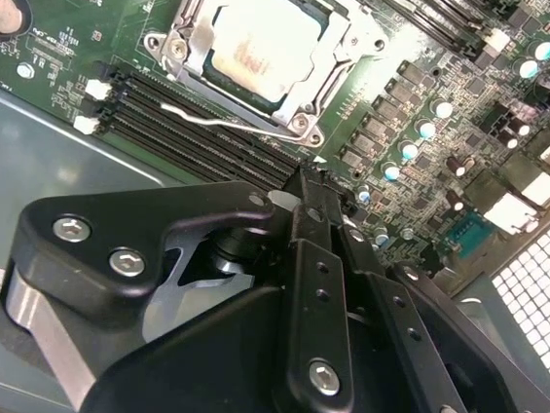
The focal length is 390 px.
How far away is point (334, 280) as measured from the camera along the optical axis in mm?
89

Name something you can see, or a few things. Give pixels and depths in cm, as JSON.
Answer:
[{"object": "cpu cover", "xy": [322, 75], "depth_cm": 18.7}]

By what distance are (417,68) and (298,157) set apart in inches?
2.94

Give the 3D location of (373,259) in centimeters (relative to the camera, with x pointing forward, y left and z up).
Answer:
(11.5, -2.9, -1.6)

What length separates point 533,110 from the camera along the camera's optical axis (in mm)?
194

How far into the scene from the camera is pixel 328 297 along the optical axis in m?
0.083

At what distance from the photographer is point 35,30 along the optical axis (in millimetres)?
190

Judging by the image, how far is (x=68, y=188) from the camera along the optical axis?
223 millimetres

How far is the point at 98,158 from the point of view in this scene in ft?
0.693

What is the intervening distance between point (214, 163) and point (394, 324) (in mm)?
156

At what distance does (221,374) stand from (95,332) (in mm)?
23

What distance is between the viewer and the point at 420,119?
0.200m

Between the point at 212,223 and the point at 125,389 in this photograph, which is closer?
the point at 125,389

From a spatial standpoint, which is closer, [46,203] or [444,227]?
[46,203]

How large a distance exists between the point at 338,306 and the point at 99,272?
4.7 centimetres

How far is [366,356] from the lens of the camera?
0.080 metres

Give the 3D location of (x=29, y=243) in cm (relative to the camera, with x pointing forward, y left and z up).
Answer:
(6.6, 4.2, -0.6)

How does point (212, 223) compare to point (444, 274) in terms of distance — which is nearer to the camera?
point (212, 223)
